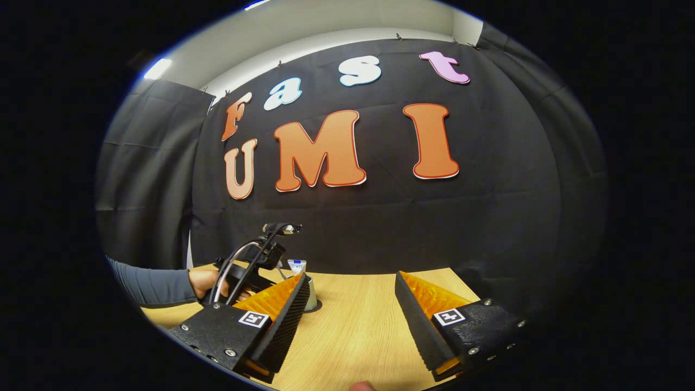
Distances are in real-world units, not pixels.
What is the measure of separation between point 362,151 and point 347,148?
0.168 ft

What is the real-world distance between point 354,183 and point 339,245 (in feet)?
0.80

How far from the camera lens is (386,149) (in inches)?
19.86

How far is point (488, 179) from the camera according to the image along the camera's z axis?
418mm

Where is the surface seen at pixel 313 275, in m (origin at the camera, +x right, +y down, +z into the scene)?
(-0.140, 0.323, 0.604)

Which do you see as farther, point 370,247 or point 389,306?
point 370,247

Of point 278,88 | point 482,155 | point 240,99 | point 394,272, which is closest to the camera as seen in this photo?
point 482,155

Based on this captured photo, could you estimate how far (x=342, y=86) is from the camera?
0.54 m

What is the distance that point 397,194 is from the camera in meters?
0.51

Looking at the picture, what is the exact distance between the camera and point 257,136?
2.157 feet

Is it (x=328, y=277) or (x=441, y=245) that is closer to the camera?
(x=441, y=245)

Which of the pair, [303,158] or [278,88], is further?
[278,88]

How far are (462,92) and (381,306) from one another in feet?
2.68

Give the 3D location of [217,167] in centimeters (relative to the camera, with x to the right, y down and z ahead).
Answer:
(-75.7, -21.7, 76.1)

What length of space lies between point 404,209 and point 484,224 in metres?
0.29

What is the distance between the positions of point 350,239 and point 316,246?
13.5 cm

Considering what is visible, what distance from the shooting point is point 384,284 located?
1.591 ft

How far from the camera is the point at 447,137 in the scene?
44.3 centimetres

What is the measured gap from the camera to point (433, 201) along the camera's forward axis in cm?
48.6

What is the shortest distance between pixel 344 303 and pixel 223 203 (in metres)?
0.81

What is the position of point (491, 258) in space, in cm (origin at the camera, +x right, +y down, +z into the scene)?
(51.1, 23.4, 43.6)

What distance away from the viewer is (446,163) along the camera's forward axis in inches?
17.89

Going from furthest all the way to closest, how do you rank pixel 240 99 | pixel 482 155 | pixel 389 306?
pixel 240 99 > pixel 482 155 > pixel 389 306
